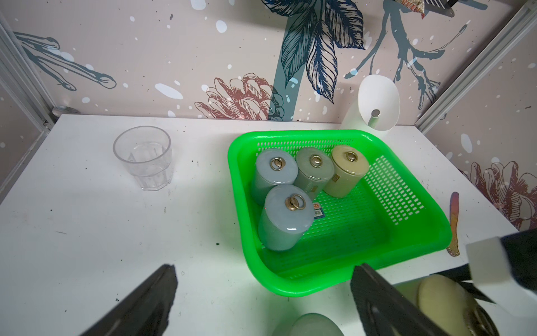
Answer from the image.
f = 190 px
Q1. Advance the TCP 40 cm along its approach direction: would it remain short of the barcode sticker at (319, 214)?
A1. no

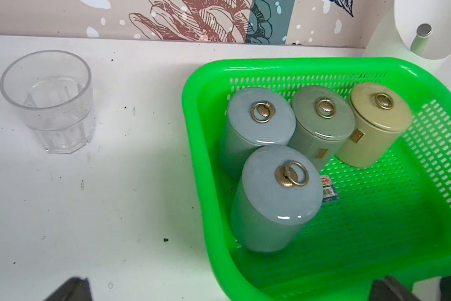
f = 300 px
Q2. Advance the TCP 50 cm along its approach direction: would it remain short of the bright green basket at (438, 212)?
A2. no

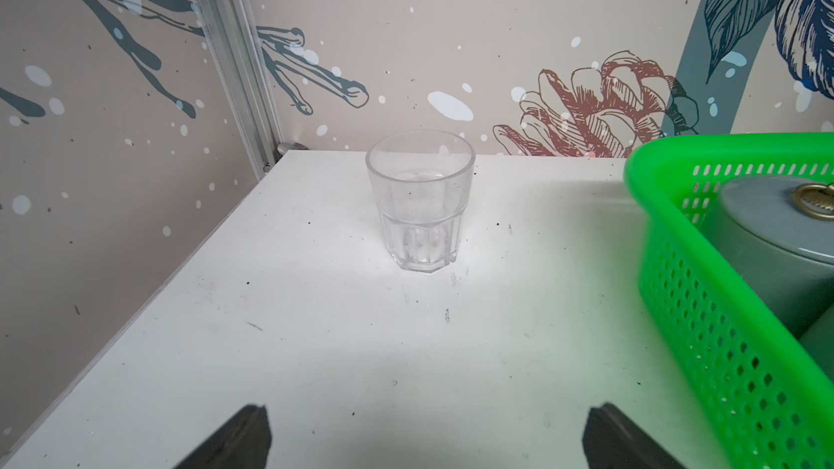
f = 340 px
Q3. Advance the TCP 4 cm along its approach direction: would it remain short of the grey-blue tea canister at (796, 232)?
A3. yes

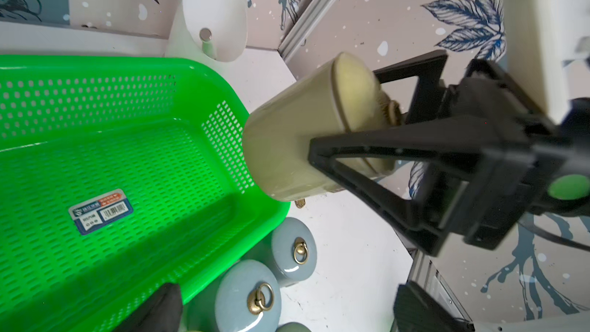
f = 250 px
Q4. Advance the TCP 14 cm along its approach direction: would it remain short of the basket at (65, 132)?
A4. yes

